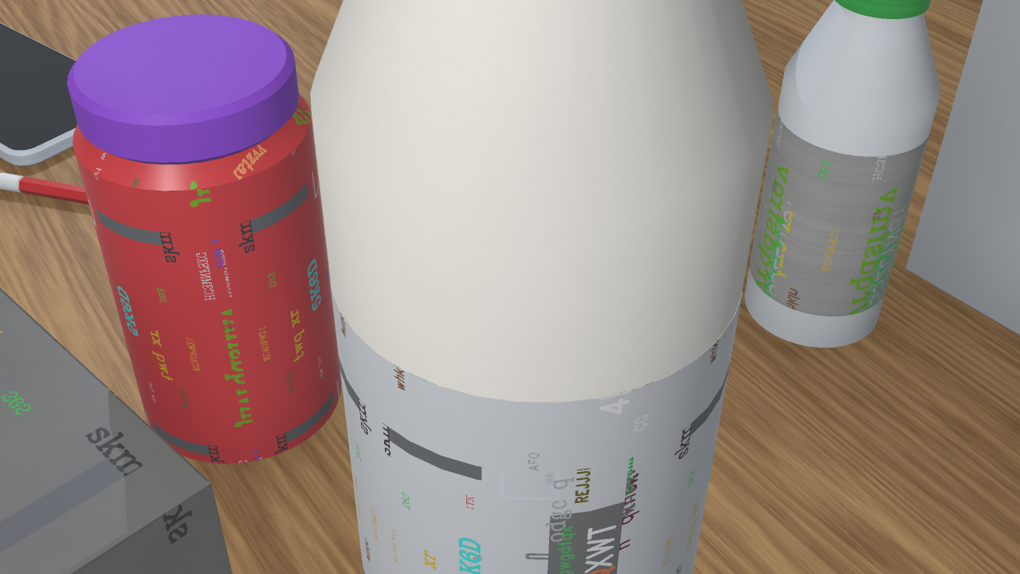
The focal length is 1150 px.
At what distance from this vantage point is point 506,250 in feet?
0.545

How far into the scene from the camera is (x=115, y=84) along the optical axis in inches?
11.88

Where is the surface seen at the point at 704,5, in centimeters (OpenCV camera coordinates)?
(2.8, -4.0, 16.4)

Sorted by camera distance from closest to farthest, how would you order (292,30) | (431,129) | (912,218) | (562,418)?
(431,129), (562,418), (912,218), (292,30)

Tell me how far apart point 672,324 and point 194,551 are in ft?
0.509

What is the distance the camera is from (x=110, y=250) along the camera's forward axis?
323 mm

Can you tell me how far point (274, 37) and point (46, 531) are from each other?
0.474 ft

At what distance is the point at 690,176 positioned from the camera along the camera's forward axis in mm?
166

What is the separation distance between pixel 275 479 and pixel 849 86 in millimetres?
219

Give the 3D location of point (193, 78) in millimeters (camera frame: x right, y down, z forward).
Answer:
(-84, -55, 304)

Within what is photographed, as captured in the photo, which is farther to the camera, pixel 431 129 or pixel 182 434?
pixel 182 434

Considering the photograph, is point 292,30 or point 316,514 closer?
point 316,514

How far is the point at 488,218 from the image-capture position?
6.42 inches

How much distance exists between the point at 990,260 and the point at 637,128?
0.302 m

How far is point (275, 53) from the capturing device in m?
0.316

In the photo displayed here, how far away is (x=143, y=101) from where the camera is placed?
29.5cm

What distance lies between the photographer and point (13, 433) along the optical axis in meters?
0.287

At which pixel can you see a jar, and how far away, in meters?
[210,231], 0.309 meters
